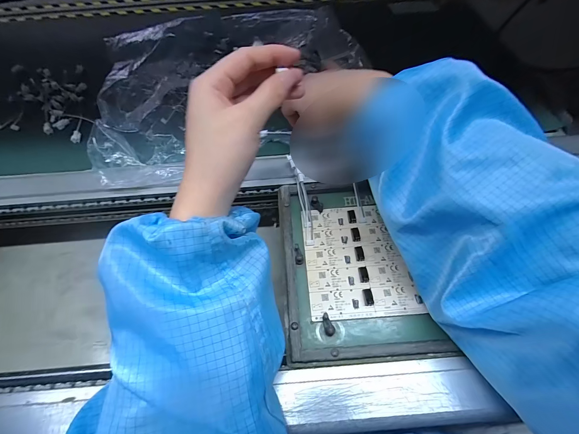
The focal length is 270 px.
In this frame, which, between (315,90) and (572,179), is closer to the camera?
(572,179)

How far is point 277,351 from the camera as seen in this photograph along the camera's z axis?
0.205 metres

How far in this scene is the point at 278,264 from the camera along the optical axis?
29.8cm

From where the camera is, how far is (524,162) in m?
0.193

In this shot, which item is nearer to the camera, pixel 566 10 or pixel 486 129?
pixel 486 129

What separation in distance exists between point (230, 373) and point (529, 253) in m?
0.223

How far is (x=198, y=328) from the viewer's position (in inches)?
6.66

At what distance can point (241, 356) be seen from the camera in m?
0.176

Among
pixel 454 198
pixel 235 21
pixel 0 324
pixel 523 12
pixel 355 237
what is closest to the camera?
pixel 454 198

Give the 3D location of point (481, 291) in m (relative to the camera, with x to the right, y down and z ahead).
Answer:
(0.152, 0.059, 0.217)

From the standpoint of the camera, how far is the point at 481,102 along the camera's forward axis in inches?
8.25

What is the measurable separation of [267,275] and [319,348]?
3.99 inches

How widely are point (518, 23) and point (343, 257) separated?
857mm

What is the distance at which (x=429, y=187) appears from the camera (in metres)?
0.216

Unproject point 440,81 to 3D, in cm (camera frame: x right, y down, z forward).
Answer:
(11.3, -10.2, 20.6)

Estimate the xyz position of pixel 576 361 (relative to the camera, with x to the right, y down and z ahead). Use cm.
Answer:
(17.4, 8.8, 16.7)

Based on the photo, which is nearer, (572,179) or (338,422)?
(572,179)

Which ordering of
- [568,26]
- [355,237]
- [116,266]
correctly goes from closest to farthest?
[116,266]
[355,237]
[568,26]

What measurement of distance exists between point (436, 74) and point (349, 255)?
7.37 inches

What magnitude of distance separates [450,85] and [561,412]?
0.773 feet

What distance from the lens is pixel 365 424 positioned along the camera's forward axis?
0.226m

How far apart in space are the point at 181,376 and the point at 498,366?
236 millimetres

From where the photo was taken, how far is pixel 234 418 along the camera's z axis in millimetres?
170
